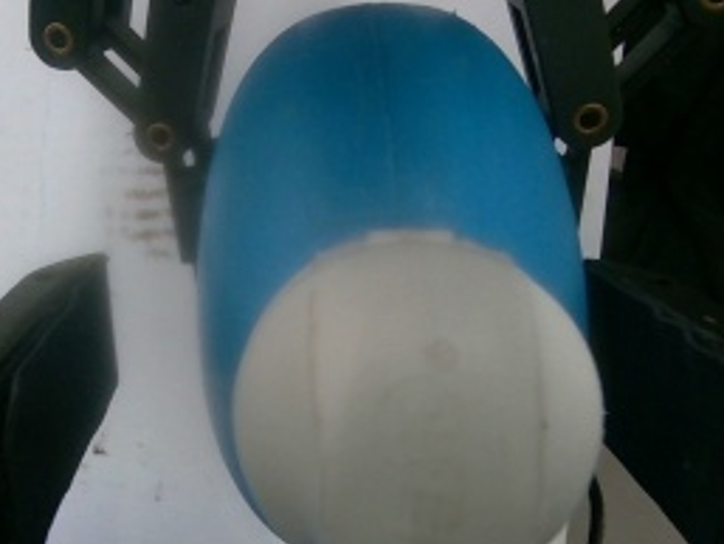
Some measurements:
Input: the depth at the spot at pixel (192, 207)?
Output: 11.1 centimetres
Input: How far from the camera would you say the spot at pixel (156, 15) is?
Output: 9.4 centimetres
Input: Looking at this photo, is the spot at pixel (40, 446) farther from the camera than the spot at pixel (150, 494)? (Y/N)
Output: N
